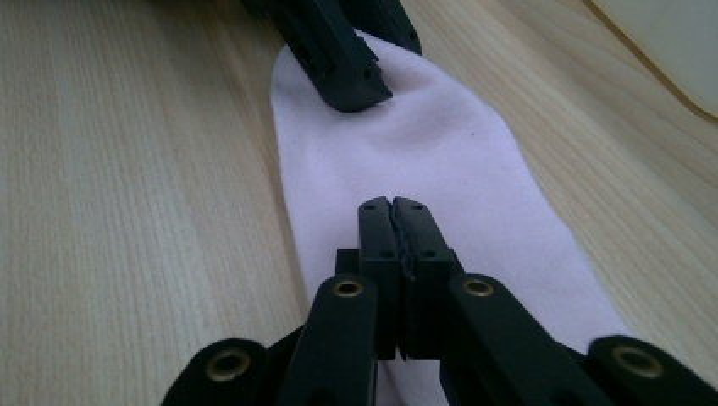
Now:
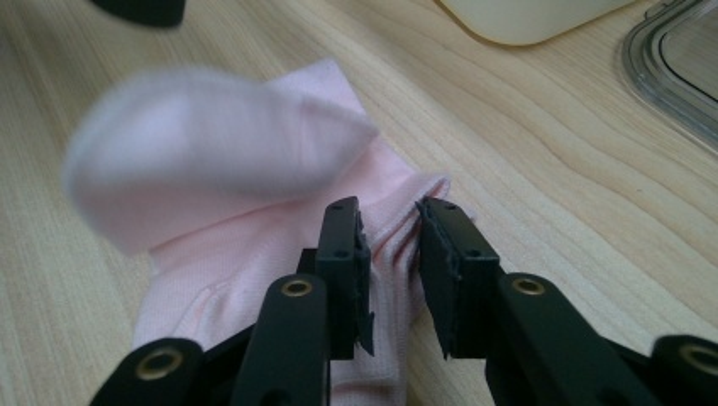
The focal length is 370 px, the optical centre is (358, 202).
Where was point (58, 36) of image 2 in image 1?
[252, 34]
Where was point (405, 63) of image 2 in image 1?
[618, 126]
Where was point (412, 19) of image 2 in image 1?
[619, 78]
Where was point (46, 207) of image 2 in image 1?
[250, 218]
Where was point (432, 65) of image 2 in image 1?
[648, 133]
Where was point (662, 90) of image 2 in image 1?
out of view
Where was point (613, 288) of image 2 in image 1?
out of view
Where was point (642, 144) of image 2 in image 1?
out of view
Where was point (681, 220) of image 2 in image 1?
out of view
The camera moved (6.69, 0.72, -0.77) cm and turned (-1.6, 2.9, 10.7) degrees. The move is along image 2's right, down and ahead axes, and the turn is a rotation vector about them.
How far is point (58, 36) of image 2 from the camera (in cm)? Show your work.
In image 1: (252, 34)
Lens distortion: small
Without the rotation = (252, 34) rotated by (1.6, -2.9, -10.7) degrees = (199, 43)
Disparity in x = 199 - 58 = 141 px
Pixels from centre = 199 - 358 = -159 px
Depth = (focal length * move right - pixels from centre * move ahead) / disparity = (370 * 6.69 - (-159) * (-0.77)) / 141 = (2475.3 - 122.43) / 141 = 2352.87 / 141 = 16.7 cm
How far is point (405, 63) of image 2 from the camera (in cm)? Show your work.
In image 1: (618, 126)
Lens distortion: small
Without the rotation = (618, 126) rotated by (1.6, -2.9, -10.7) degrees = (574, 74)
Disparity in x = 574 - 405 = 169 px
Pixels from centre = 574 - 358 = 216 px
Depth = (focal length * move right - pixels from centre * move ahead) / disparity = (370 * 6.69 - 216 * (-0.77)) / 169 = (2475.3 - (-166.32)) / 169 = 2641.62 / 169 = 15.6 cm
